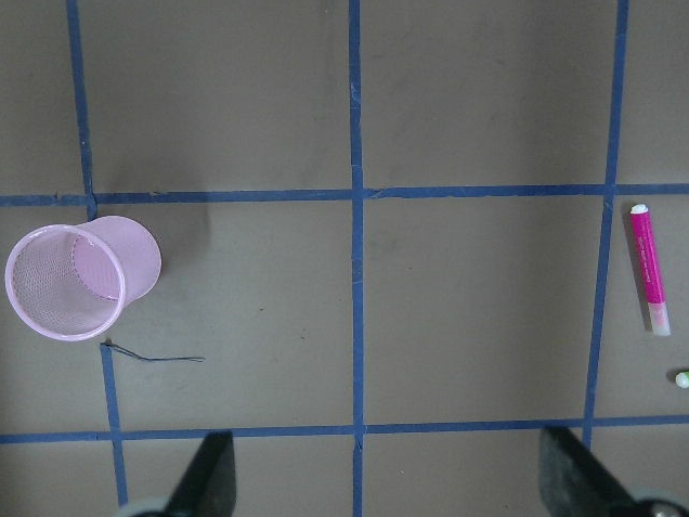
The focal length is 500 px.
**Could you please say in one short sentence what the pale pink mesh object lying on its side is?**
It is a mesh cup, of the kind used to hold pens.

**Give me the range from the camera to the pink pen at pixel (650,271). Measure in centimetres.**
Somewhere near 48.2 cm.

**Find the real distance, not the image one, between the spot at pixel (410,337) and the pink pen at pixel (650,271). Measure in centimetres.**
Around 23.9 cm.

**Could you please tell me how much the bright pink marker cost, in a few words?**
Sorry, the photo can't show that.

**Would the spot at pixel (553,399) be more than 30 cm from the camera in this shot? True or false?**
True.

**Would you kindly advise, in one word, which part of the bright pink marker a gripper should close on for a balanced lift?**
Middle

